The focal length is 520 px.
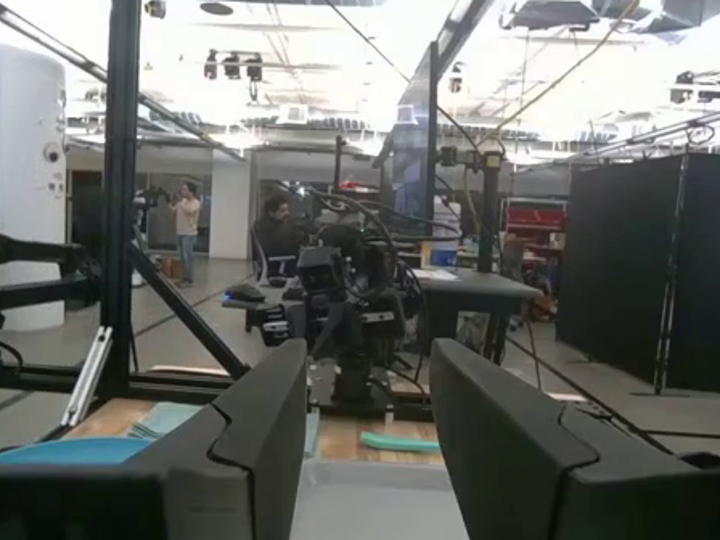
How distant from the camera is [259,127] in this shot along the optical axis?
4841mm

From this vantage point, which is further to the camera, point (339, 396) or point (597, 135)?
point (597, 135)

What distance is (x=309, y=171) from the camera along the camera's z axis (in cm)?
495.4

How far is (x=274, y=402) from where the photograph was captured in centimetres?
7.5

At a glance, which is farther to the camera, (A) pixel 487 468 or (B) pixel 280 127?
(B) pixel 280 127

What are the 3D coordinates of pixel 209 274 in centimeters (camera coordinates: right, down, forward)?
(-140.8, 3.7, 478.6)

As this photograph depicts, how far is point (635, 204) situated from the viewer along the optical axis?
414.1 cm

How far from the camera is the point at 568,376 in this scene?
4322 millimetres

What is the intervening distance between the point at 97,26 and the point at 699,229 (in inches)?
188.97

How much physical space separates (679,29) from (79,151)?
5.000 metres

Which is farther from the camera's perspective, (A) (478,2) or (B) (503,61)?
(B) (503,61)

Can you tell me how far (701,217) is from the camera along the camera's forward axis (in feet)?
12.361

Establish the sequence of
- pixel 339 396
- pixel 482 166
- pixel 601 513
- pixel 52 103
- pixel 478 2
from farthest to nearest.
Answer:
pixel 52 103, pixel 478 2, pixel 482 166, pixel 339 396, pixel 601 513

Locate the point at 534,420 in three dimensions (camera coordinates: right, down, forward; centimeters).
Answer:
(2.3, 2.0, 7.2)

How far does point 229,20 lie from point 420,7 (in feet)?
5.119

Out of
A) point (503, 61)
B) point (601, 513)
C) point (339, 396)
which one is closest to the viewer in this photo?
point (601, 513)

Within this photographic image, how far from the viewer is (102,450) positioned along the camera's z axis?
1.782ft

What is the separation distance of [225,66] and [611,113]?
3.486 m

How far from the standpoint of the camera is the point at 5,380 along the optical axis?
768 mm

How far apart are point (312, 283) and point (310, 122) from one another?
4.413m

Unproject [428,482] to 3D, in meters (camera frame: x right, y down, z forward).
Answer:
(0.073, 0.233, 0.578)

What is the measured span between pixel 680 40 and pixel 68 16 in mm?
4941

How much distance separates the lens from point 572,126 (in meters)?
4.890
